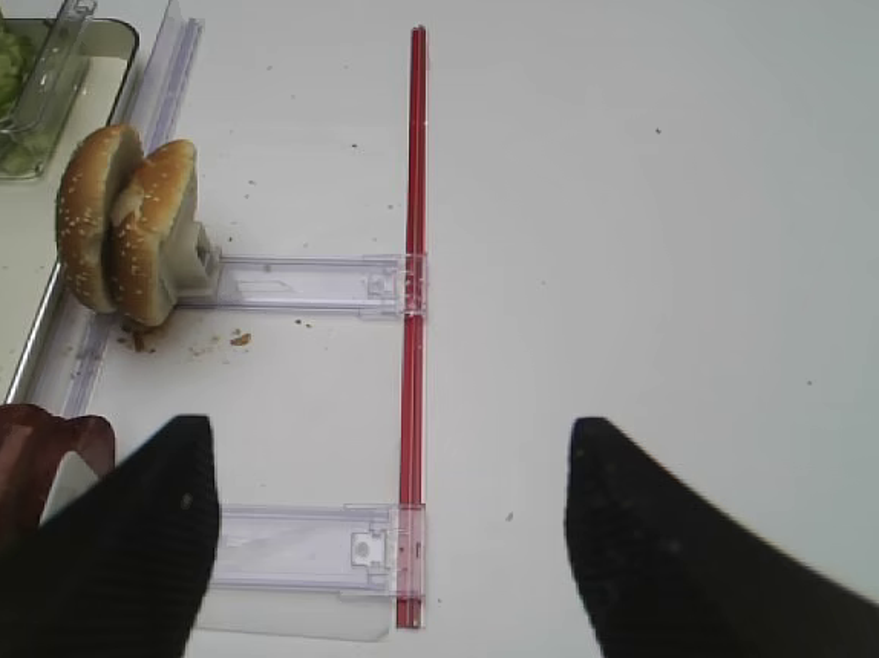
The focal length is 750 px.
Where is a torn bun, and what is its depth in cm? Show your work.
Pixel: (101, 167)
Endpoints: (78, 298), (108, 128)
Span in pixels = √((108 - 78)² + (298 - 128)²) = 173 px
Physical span ≈ 7.8 cm
Distance = focal length · physical span / span in pixels = 750 · 7.8 / 173 = 33.8 cm
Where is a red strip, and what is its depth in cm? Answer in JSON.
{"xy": [411, 462], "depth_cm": 35.0}
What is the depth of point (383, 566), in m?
0.322
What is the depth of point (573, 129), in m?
0.484
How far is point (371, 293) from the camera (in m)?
0.407
